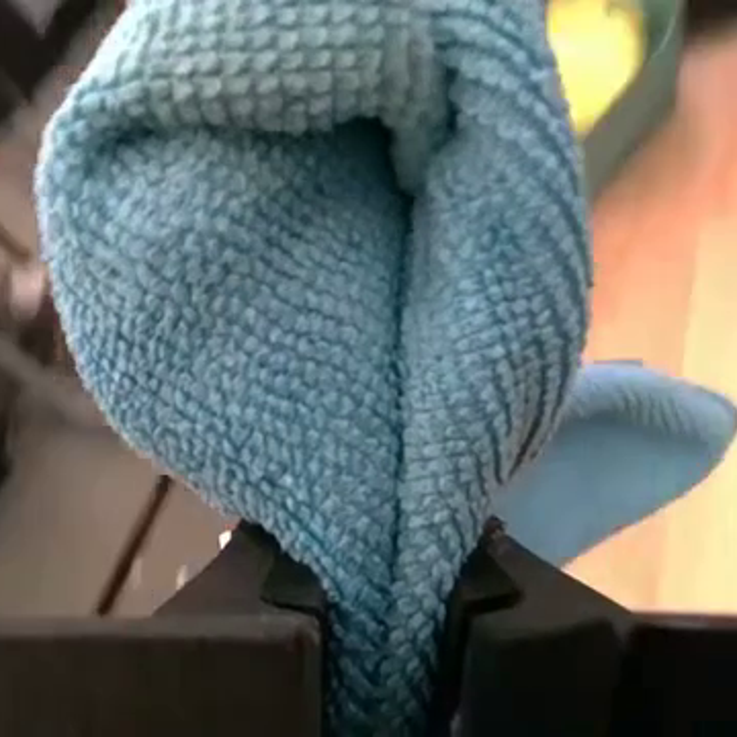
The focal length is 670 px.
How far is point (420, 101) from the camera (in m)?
0.074
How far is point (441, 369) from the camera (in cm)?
7.6
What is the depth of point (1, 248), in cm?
268.7
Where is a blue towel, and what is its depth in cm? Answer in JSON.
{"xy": [402, 613], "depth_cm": 7.0}
